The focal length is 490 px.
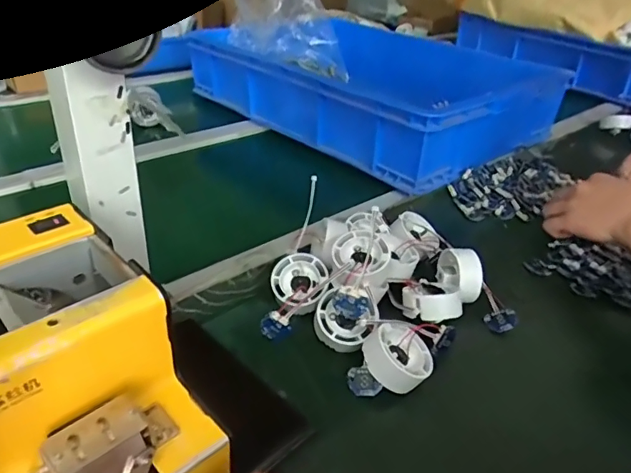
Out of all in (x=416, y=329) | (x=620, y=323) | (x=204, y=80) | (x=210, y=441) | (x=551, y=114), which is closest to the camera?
(x=210, y=441)

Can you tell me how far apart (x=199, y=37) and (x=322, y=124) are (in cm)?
36.4

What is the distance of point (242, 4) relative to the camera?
3.178 ft

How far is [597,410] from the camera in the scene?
43.5 centimetres

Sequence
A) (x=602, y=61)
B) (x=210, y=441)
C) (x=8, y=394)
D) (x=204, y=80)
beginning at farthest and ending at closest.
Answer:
(x=602, y=61), (x=204, y=80), (x=210, y=441), (x=8, y=394)

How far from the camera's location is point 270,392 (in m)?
0.390

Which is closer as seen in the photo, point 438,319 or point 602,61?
point 438,319

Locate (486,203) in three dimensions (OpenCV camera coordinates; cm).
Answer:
(23.2, -4.4, 67.1)

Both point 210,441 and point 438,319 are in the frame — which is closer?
point 210,441

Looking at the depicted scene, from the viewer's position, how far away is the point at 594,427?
0.421m

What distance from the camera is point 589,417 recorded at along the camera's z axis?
0.428 m

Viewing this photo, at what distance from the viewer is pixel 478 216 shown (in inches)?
25.77

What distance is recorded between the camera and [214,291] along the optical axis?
0.474 meters

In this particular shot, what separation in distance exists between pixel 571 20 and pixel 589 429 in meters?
1.100

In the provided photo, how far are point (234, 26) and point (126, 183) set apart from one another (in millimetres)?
708

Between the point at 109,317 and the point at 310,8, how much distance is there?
35.40 inches

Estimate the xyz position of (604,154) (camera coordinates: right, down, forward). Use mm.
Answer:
(579, -164, 992)

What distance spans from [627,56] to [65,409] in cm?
123.4

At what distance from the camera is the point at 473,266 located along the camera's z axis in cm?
47.8

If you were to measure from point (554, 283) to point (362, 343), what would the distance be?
267 mm

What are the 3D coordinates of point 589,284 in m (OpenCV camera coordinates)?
(0.298, 0.052, 0.538)

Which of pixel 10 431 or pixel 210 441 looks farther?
pixel 210 441

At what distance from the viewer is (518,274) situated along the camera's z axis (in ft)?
1.844
